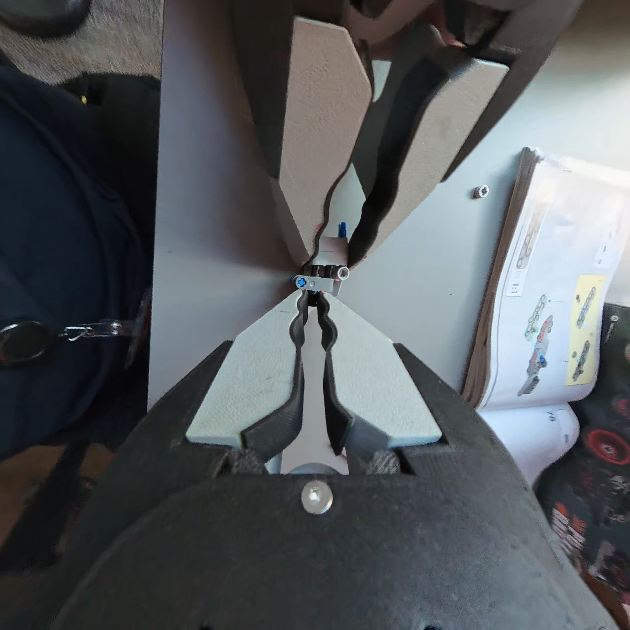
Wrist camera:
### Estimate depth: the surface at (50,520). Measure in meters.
0.333 m

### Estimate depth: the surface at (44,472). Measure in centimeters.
91.1 cm

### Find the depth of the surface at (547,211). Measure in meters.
0.182 m

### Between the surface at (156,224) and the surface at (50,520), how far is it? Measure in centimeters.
44.4 cm

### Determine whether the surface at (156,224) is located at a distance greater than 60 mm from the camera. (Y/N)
Y

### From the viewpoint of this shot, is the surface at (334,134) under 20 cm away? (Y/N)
Y

